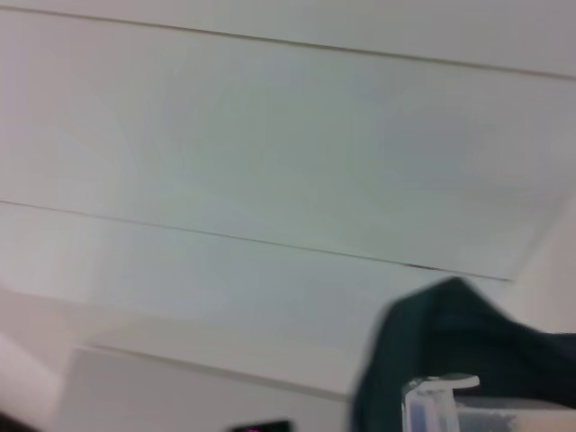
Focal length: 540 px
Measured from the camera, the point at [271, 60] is 19.7in away.
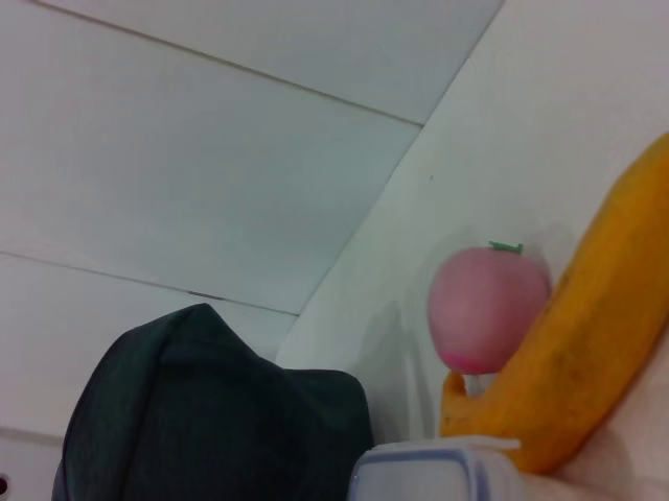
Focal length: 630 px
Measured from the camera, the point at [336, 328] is 25.6in away.
